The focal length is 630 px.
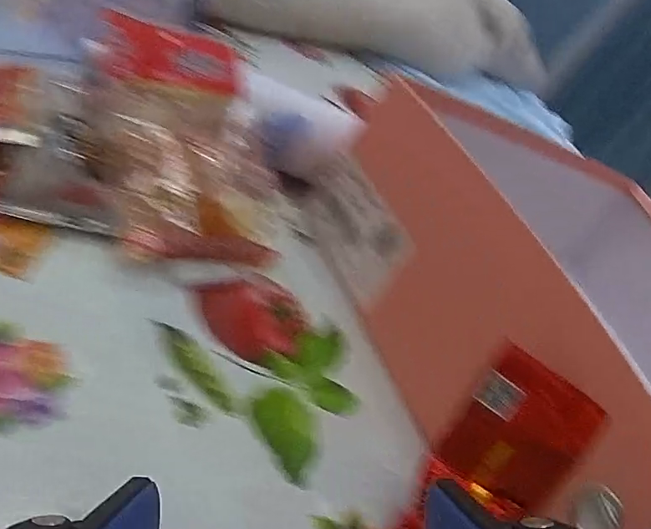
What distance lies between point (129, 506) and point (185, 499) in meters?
0.118

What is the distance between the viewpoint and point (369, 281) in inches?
14.49

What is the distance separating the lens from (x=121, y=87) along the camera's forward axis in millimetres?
329

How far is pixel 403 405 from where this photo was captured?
332 millimetres

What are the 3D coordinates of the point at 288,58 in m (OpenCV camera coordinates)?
(-0.036, -0.213, 0.622)

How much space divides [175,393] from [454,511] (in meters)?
0.167

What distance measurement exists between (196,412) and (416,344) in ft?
0.424

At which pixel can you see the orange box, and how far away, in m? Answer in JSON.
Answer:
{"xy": [472, 264], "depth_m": 0.307}

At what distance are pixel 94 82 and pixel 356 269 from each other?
0.189 meters

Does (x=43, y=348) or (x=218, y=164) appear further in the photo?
(x=218, y=164)

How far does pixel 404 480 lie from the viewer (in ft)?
0.953

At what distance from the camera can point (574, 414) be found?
0.242 m

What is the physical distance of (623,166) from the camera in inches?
92.46

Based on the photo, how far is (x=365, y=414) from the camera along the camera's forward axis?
312 mm

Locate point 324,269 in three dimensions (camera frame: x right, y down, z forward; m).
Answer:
(-0.001, 0.003, 0.393)

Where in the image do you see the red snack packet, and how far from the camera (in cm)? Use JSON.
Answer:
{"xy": [526, 431], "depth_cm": 24.8}

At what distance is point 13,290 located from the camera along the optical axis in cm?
25.3

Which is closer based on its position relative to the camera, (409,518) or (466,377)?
(409,518)

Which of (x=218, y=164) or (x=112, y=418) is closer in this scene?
(x=112, y=418)
